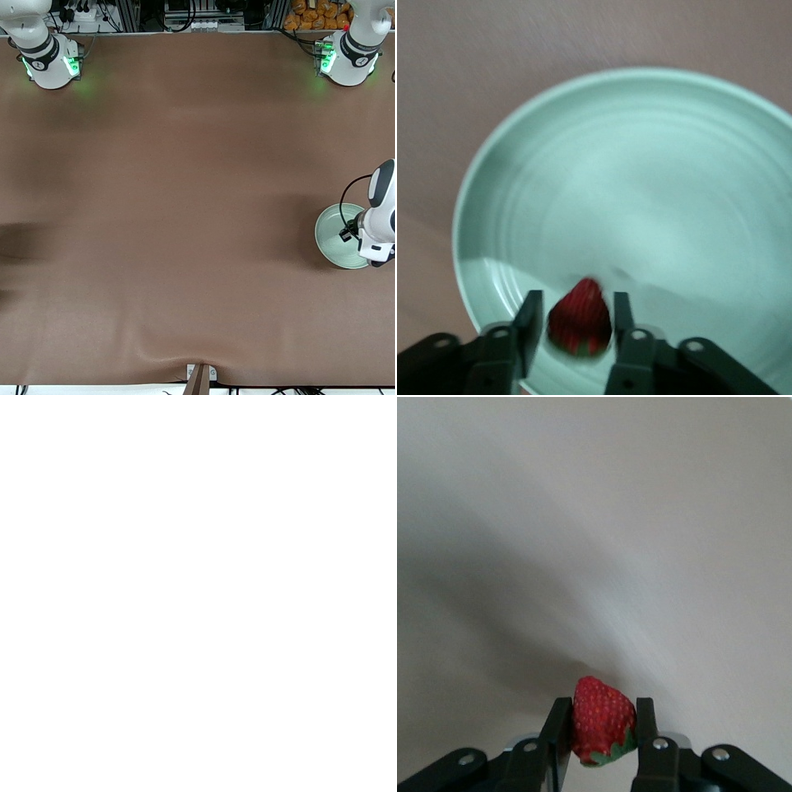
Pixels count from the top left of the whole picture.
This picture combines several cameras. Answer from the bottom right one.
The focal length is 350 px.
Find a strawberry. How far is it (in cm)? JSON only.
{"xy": [601, 719], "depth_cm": 13.6}
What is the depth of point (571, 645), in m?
0.171
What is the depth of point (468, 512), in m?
0.159
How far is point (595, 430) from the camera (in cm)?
17.1
